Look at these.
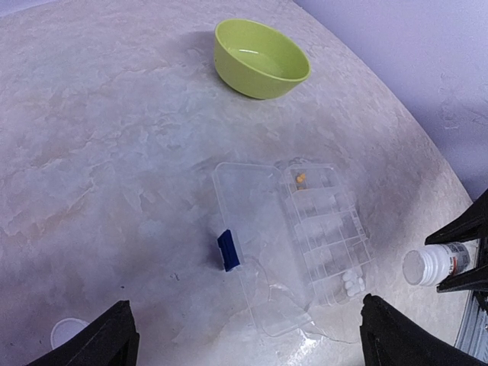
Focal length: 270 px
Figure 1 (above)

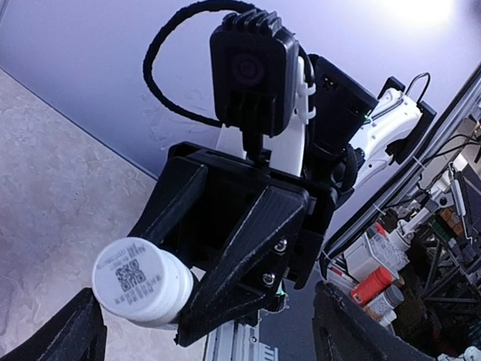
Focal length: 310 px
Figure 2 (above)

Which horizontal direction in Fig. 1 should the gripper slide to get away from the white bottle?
Left
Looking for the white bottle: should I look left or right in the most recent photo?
Left
